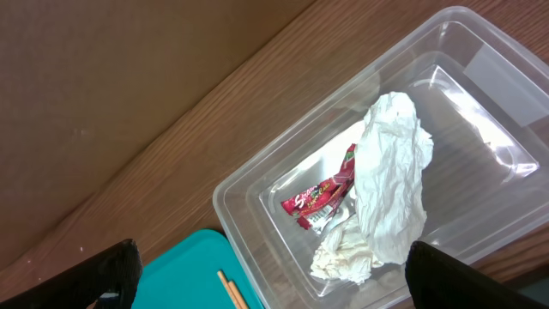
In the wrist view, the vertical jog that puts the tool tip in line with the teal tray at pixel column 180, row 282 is 29.9 cm down.
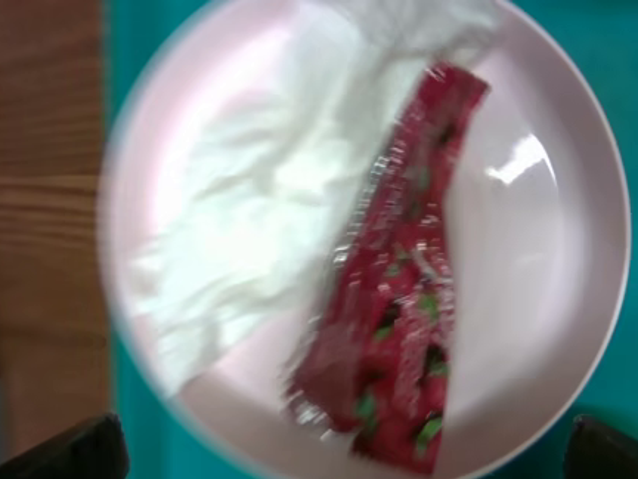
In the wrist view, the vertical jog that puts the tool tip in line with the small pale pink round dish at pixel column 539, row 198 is 2.2 cm up.
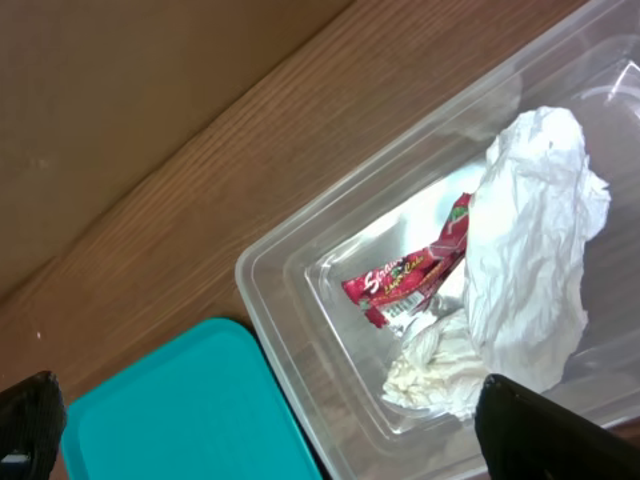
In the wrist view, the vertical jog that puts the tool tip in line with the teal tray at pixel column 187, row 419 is 28.7 cm down.
